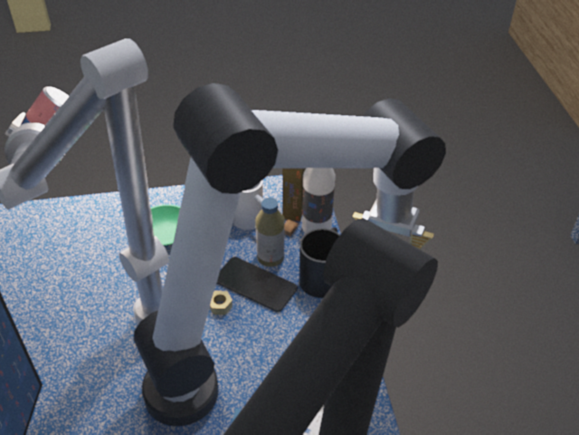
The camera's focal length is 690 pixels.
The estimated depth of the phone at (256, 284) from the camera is 1.29 meters.
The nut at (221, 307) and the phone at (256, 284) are 0.09 meters apart.
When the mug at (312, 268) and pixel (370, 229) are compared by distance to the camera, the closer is pixel (370, 229).
